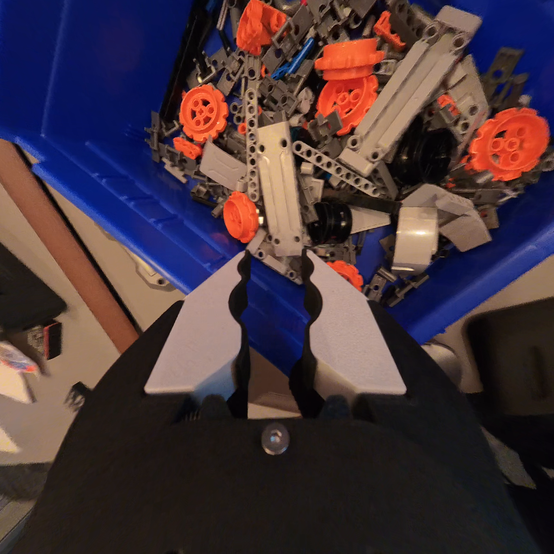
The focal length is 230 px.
For this image, determine the depth of the surface at (13, 329).
1) 48.4 cm
2) 10.2 cm
3) 105.2 cm
4) 22.2 cm
=> 4)
Quick one: depth of the surface at (11, 479)?
1) 444.7 cm
2) 167.9 cm
3) 103.1 cm
4) 273.2 cm
=> 4)
I want the depth gap: how far behind the surface at (246, 153) is the surface at (7, 551)?
1) 382.7 cm
2) 699.2 cm
3) 1277.4 cm
4) 209.5 cm
=> 4)
I need the actual distance from the surface at (484, 372) to the surface at (119, 311), not the on-screen one.
1) 20.6 cm
2) 38.7 cm
=> 2)
How do the surface at (119, 311) and the surface at (286, 425) compare, which is closer to the camera?
1) the surface at (119, 311)
2) the surface at (286, 425)
=> 2)
How much distance separates the camera from the surface at (484, 372)?
1) 10.3 cm
2) 20.3 cm
=> 2)
